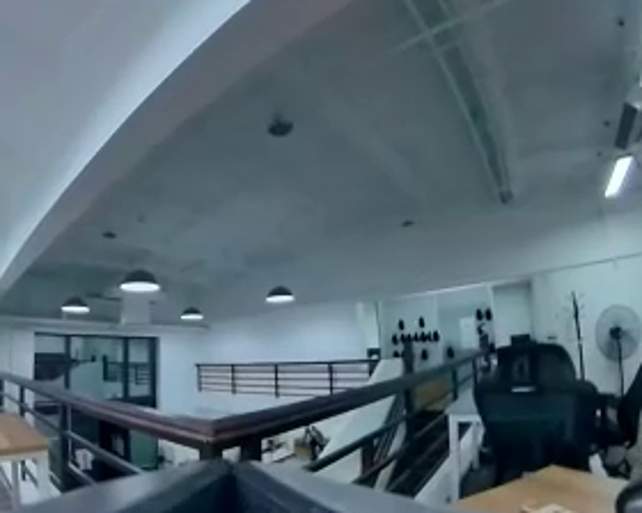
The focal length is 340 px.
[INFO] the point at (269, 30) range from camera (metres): 0.99
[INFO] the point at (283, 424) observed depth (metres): 0.98
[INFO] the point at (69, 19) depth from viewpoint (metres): 1.85
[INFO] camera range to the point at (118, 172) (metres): 1.56
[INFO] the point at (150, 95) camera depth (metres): 1.13
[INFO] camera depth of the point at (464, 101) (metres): 3.22
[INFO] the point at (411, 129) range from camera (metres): 3.89
